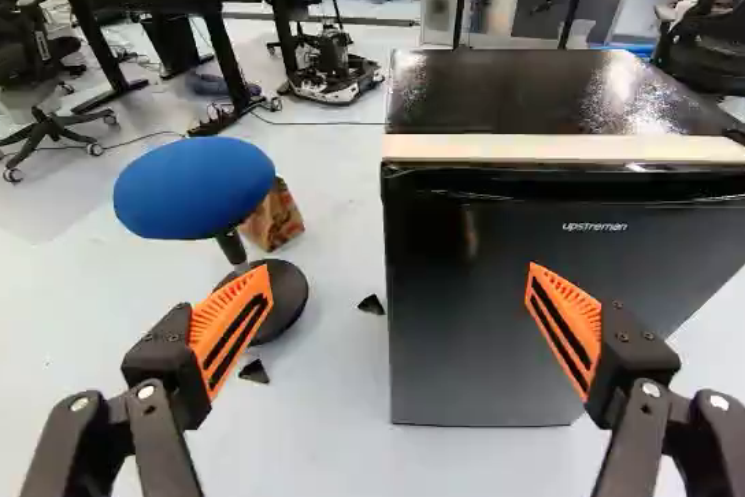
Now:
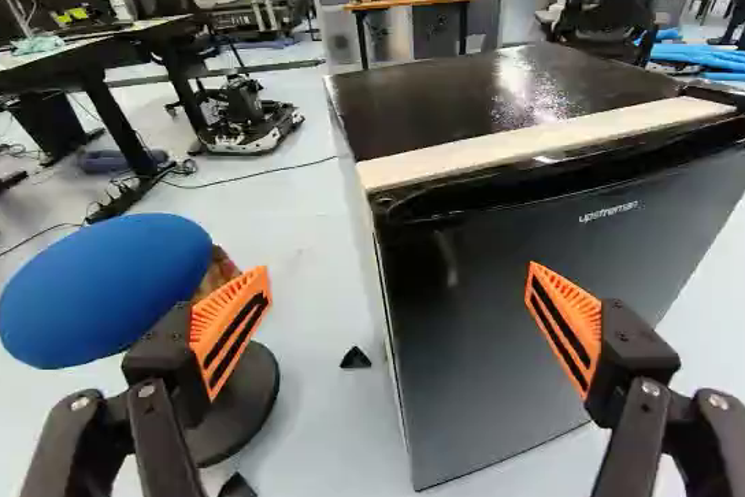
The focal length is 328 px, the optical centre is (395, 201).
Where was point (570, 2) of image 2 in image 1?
[702, 1]
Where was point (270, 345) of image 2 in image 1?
[305, 272]
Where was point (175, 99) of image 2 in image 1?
[276, 39]
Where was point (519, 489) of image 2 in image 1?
[481, 456]
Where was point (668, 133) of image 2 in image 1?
[680, 169]
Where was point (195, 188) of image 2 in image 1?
[276, 124]
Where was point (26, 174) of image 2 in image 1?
[148, 83]
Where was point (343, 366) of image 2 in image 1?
[359, 307]
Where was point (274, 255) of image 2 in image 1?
[329, 199]
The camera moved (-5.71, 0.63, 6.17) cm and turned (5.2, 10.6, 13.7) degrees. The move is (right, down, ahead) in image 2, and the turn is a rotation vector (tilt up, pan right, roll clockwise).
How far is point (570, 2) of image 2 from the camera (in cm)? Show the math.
Same point in image 1: (702, 1)
Lens distortion: too large to triangulate
Depth by eye ≈ 170.5 cm
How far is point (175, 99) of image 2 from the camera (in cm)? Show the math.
Same point in image 1: (276, 39)
Lens distortion: small
With the camera's turn undone = (276, 39) rotated by (-5.2, -10.6, -13.7) degrees = (173, 102)
Shift in y = 102 - 99 = 3 px, too small to triangulate
Depth by eye ≈ 321.4 cm
